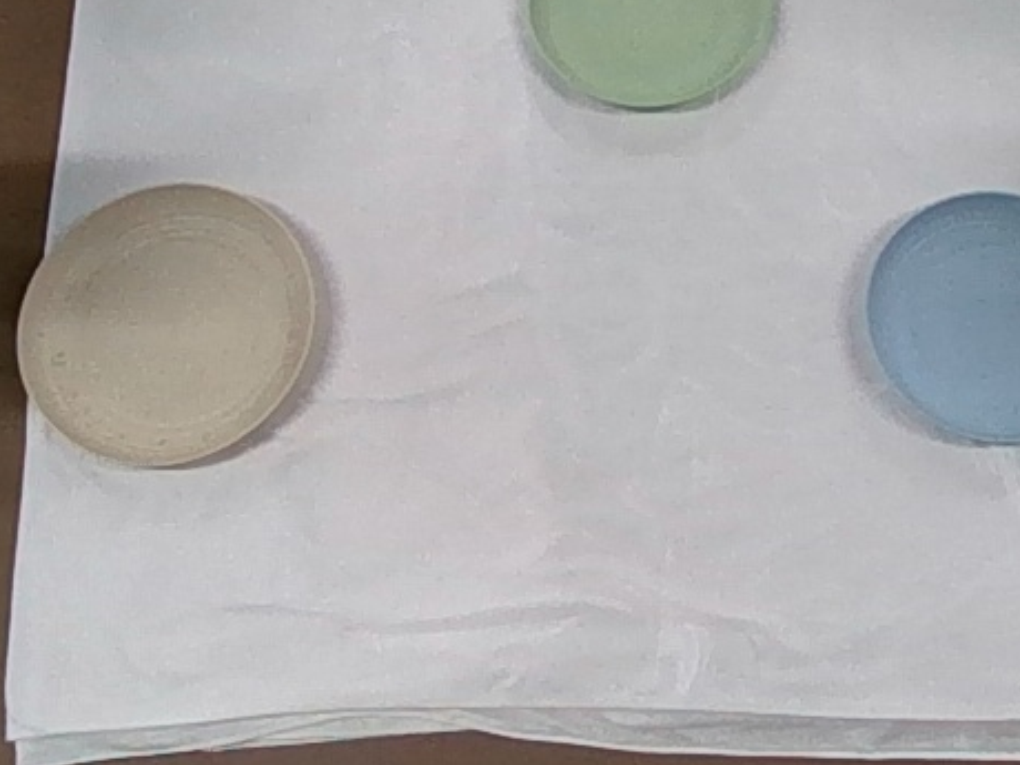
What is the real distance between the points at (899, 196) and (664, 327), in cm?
21.5
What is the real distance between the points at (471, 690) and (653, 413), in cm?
23.9
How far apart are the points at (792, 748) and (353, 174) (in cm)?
54.8
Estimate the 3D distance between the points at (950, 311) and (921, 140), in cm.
15.0
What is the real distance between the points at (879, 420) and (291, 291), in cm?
45.7
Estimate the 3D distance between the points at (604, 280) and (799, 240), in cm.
15.6
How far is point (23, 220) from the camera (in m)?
1.16
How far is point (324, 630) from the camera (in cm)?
103.6
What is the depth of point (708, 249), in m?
1.14
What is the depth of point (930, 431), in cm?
107.6
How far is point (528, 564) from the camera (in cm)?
104.7
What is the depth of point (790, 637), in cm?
102.5
